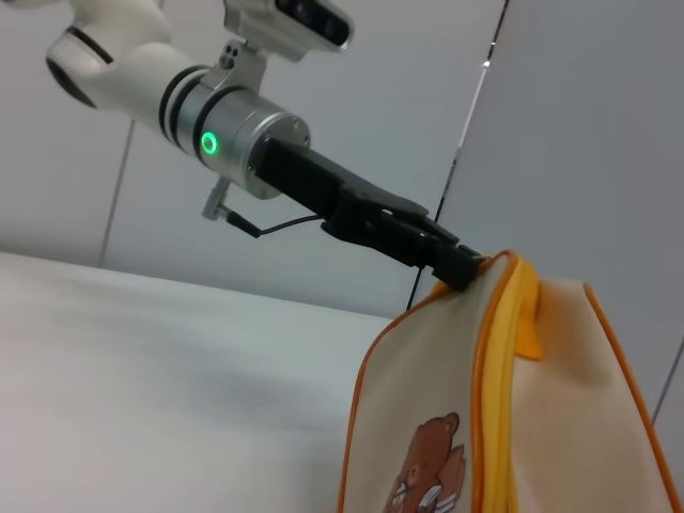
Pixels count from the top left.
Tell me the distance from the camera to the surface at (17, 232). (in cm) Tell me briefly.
Close to 70.0 cm.

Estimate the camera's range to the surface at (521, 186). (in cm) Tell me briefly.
Maybe 78.6 cm.

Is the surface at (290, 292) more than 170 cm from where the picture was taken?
no

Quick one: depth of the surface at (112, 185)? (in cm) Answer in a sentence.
The surface at (112, 185) sits about 72.5 cm away.

